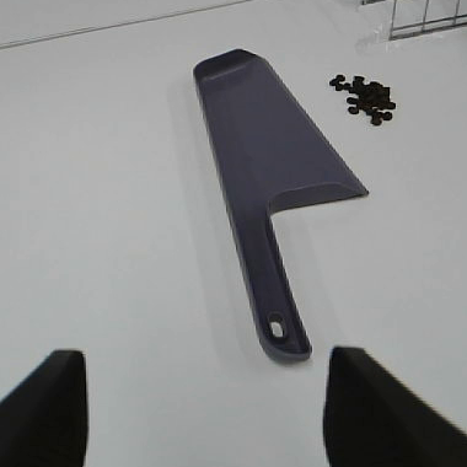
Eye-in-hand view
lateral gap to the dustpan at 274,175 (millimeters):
66 right
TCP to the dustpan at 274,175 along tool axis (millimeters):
402
